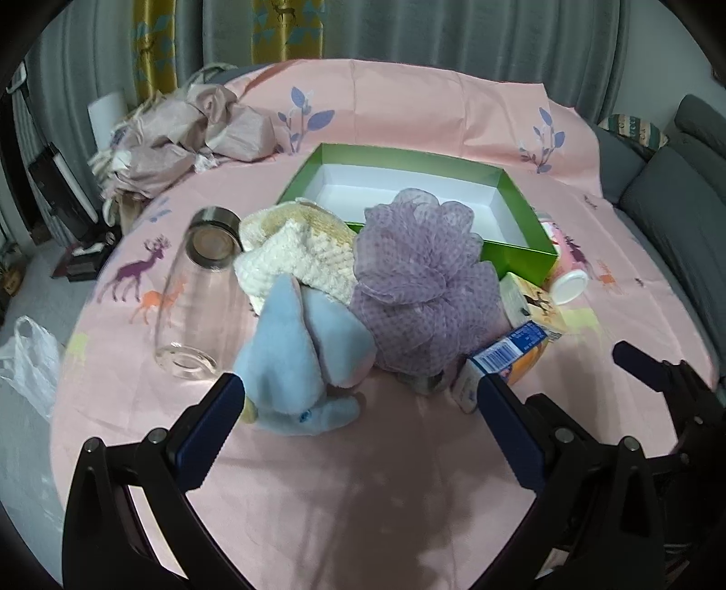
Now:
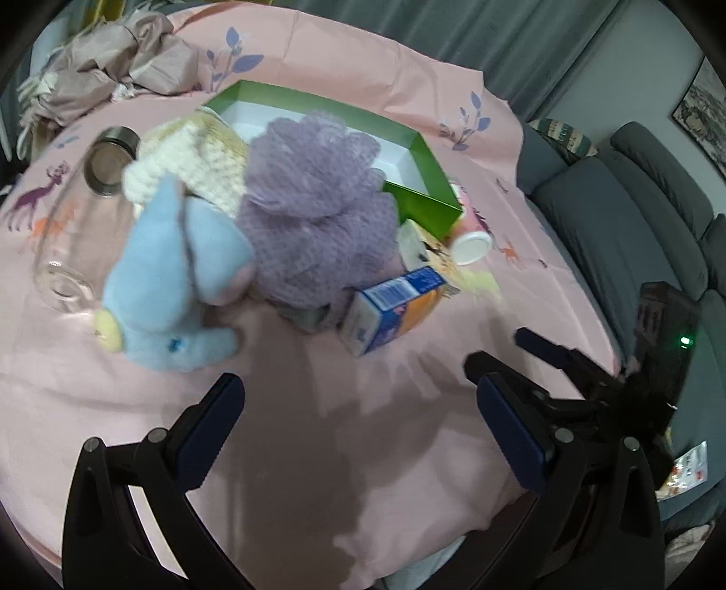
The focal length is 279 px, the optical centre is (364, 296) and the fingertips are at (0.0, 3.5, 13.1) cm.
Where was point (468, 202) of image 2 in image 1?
[561, 238]
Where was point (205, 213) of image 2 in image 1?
[324, 307]
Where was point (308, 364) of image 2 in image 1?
[425, 421]
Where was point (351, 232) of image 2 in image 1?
[458, 306]
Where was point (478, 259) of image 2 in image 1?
[577, 296]
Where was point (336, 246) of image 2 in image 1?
[445, 321]
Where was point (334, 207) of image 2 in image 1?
[440, 287]
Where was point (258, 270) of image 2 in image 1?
[378, 351]
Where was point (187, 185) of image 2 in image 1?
[302, 281]
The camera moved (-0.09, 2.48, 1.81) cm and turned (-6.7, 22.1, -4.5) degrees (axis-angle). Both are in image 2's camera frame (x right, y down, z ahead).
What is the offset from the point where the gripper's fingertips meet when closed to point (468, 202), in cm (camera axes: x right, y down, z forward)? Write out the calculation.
Match in image 1: (561, 238)
Lens distortion: too large to triangulate
Depth by eye ≈ 30.6 cm
Right of the camera ≈ 12.5 cm
Down from the camera ≈ -11.4 cm
From the fingertips = (right, down, depth) − fingertips = (12.5, -11.4, 30.6) − (0.0, 3.5, 13.1) = (12.5, -14.9, 17.5) cm
Between the fingers? no
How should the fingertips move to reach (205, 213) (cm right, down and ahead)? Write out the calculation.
Match in image 1: (324, 307)
Lens distortion: too large to triangulate
Depth by eye ≈ 11.4 cm
Right of the camera ≈ -7.6 cm
Down from the camera ≈ -4.0 cm
From the fingertips = (right, down, depth) − fingertips = (-7.6, -4.0, 11.4) − (0.0, 3.5, 13.1) = (-7.6, -7.5, -1.7) cm
Between the fingers? no
